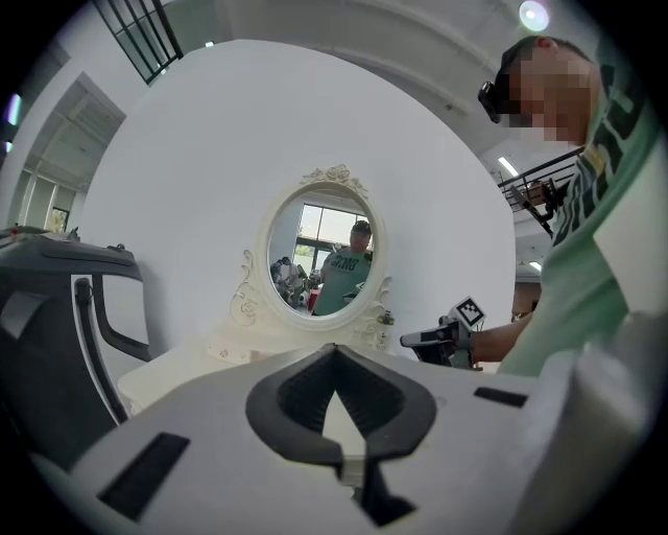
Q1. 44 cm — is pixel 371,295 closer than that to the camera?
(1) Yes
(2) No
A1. (2)

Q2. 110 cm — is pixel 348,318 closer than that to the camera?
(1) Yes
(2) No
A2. (1)

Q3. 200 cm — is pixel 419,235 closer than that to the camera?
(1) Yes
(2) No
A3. (1)

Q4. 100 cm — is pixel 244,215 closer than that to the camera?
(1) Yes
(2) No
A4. (1)

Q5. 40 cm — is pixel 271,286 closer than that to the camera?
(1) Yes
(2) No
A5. (2)

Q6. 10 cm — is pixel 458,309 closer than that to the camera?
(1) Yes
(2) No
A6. (2)

